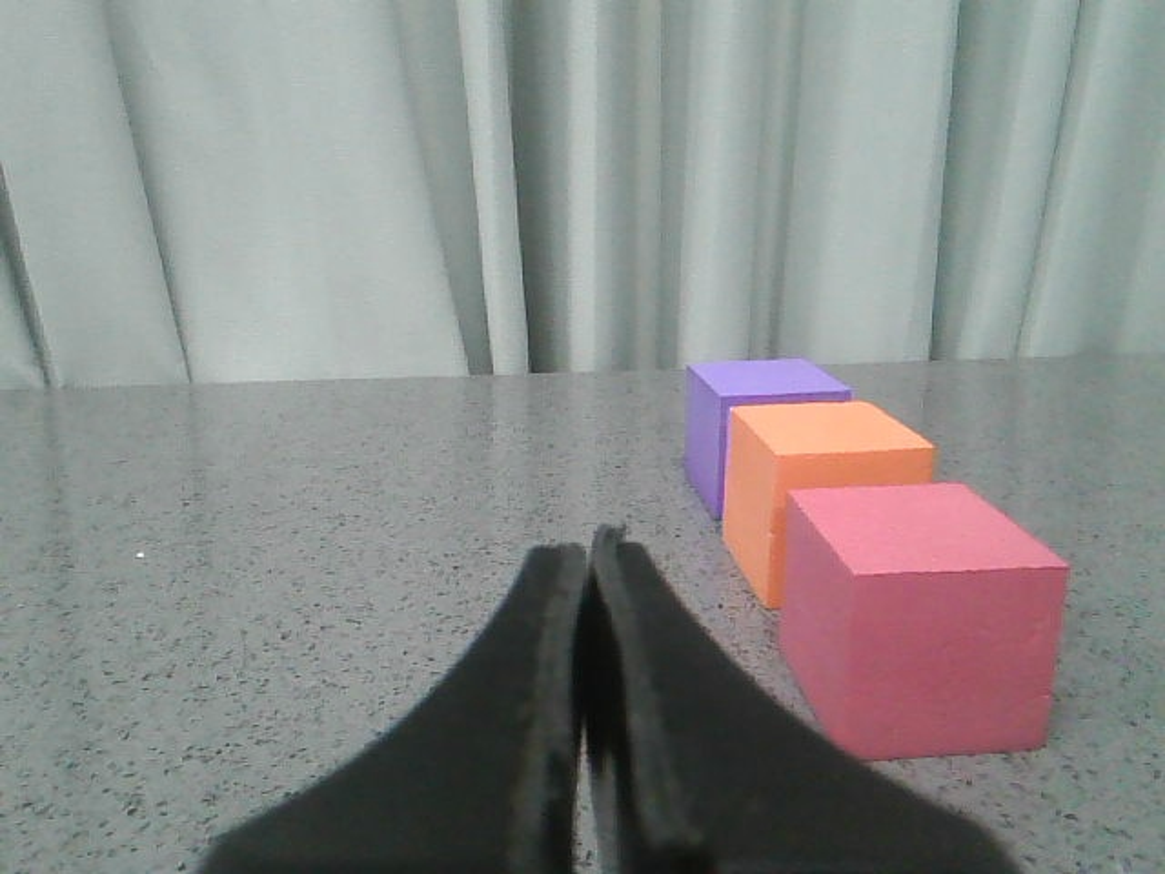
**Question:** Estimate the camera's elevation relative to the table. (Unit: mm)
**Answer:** About 167 mm

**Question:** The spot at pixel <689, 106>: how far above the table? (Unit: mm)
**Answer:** About 187 mm

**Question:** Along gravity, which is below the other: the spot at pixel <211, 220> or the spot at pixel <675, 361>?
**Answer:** The spot at pixel <675, 361>

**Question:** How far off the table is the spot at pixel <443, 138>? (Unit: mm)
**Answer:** About 167 mm

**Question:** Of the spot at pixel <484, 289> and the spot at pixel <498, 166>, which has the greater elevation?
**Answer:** The spot at pixel <498, 166>

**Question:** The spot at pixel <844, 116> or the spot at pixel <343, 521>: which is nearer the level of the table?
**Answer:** The spot at pixel <343, 521>

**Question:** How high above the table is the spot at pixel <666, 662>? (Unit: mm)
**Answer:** About 119 mm

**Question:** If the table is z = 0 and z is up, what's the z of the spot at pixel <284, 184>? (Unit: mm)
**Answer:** About 138 mm

